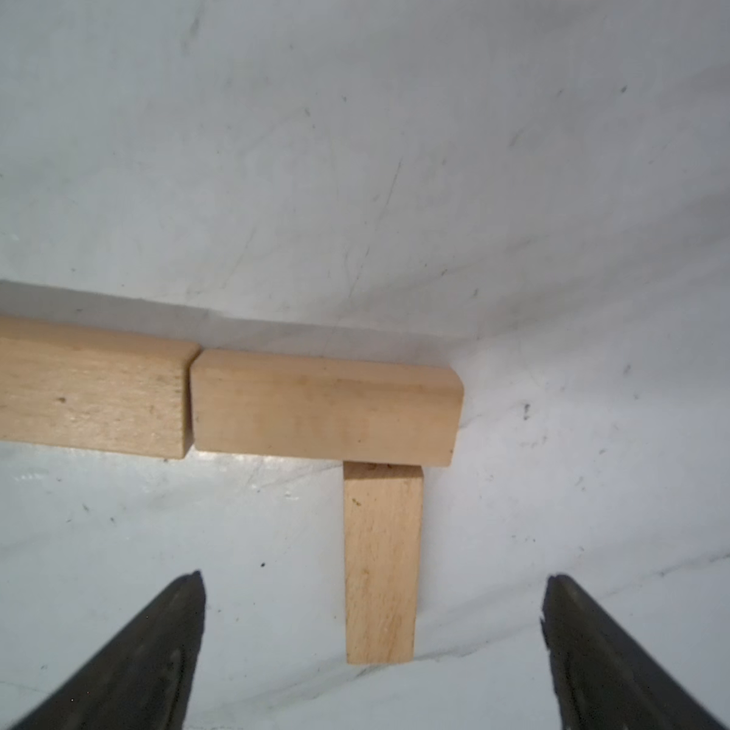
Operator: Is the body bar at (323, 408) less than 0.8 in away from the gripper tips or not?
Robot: no
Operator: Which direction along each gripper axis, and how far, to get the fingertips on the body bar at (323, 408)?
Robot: left 0.6 in, up 1.0 in, forward 1.4 in
